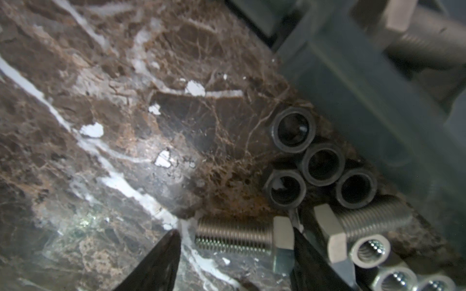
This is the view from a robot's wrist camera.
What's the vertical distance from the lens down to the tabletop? 8.6 cm.
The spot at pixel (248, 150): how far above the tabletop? 0.0 cm.
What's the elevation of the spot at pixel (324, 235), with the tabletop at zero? 2.1 cm.
